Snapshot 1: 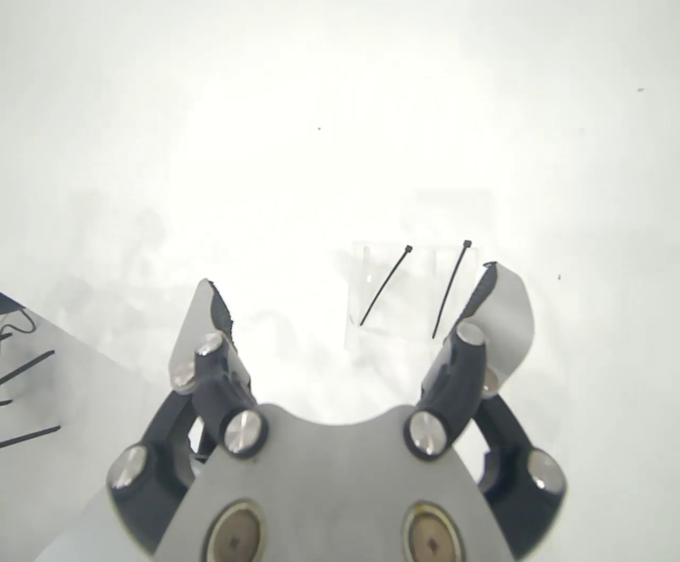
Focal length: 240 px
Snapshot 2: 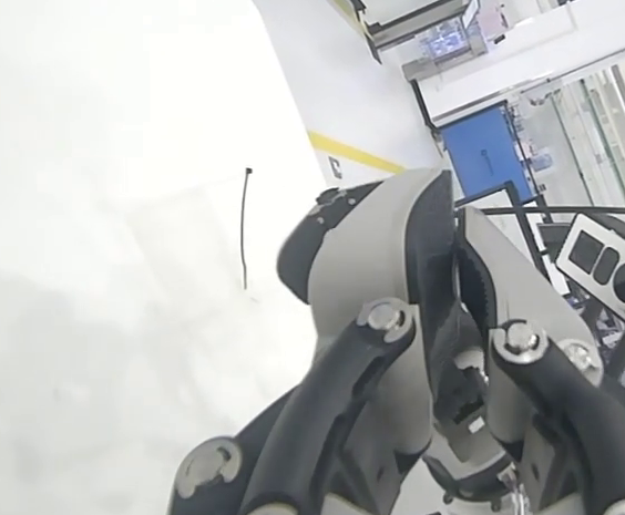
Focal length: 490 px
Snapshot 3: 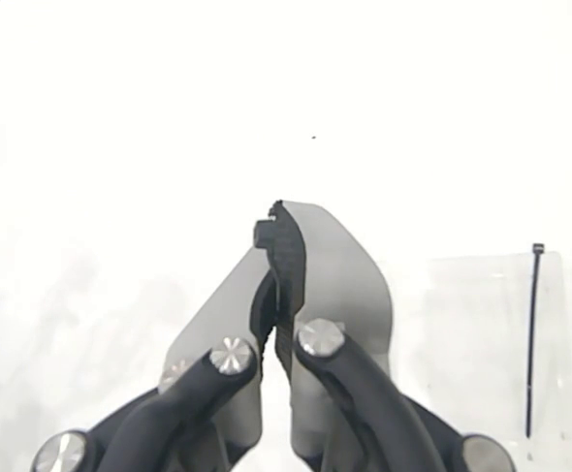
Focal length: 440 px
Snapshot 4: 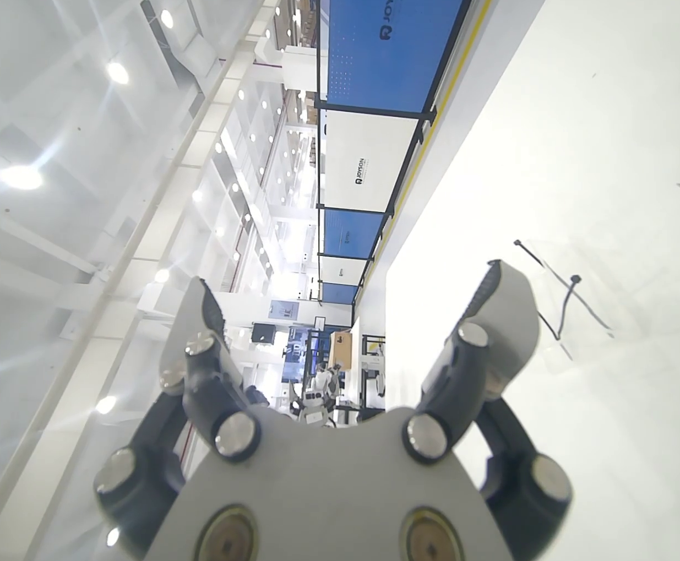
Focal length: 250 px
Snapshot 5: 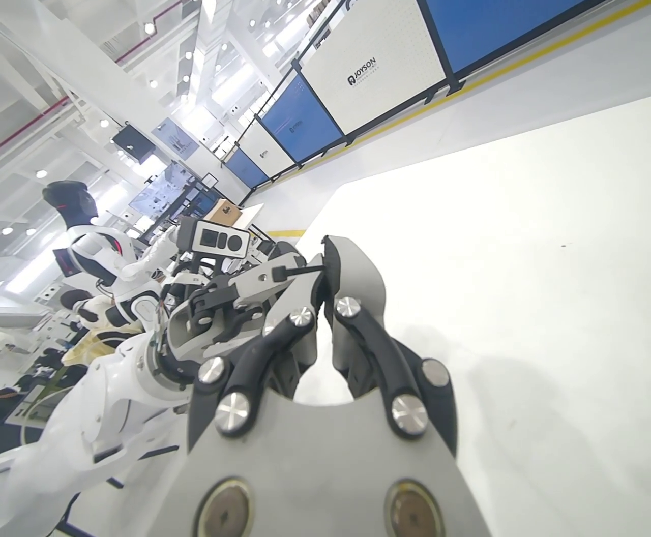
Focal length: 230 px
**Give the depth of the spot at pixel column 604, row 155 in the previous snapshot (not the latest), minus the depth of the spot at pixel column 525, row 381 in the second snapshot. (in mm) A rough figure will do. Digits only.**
109

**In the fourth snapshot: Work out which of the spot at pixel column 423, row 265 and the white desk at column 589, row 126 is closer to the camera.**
white desk at column 589, row 126

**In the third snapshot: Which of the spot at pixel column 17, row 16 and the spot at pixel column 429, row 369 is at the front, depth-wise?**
spot at pixel column 429, row 369

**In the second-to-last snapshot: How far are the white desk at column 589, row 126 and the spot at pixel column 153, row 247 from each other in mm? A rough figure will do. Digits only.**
4067

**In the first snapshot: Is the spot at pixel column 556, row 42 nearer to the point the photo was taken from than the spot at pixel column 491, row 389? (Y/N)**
N.

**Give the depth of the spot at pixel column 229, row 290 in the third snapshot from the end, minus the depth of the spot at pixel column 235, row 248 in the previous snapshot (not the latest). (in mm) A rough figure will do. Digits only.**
-4953

